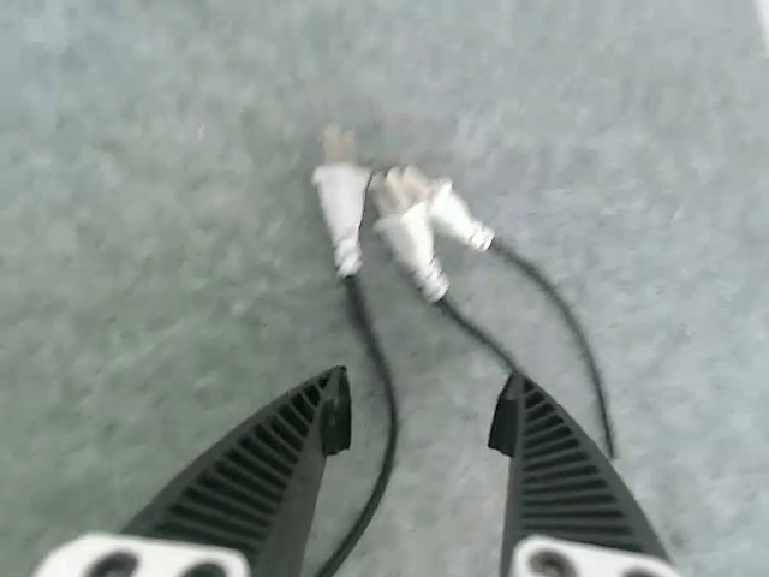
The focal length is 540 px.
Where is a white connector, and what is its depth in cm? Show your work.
Position in the image: (404, 228)
Edges: (379, 183), (447, 288)
Apparent size = sqrt((447 - 379)^2 + (288 - 183)^2) = 125 px
Real size: about 5.1 cm
Distance from the camera = focal length * real size / apparent size = 540 * 5.1 / 125 = 22.0 cm
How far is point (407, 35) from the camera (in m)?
0.244
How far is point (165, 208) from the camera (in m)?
0.186
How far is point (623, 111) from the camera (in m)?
0.299
